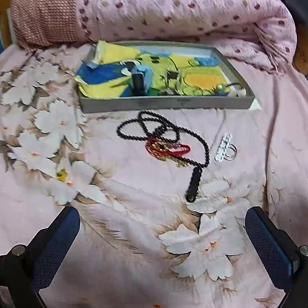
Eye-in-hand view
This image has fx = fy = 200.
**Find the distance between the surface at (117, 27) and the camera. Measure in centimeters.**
about 45 centimeters

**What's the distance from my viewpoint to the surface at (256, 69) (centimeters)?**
about 51 centimeters

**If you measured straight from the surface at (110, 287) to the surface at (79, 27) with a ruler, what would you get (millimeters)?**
about 579 millimeters

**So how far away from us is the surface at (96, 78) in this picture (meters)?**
about 0.40 meters

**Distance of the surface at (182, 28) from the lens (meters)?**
about 0.46 meters

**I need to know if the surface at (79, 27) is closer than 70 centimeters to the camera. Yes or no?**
yes

